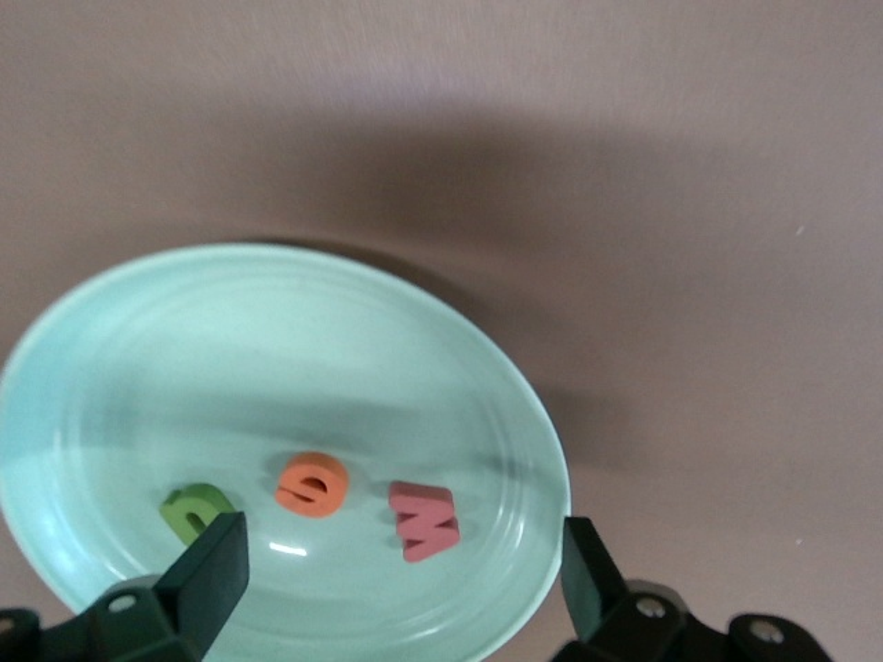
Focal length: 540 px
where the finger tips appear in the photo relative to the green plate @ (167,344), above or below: below
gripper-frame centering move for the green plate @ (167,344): left by 8.3 centimeters; up by 5.4 centimeters
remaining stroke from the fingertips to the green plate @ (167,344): 2.4 centimeters
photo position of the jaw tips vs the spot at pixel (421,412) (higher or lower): lower
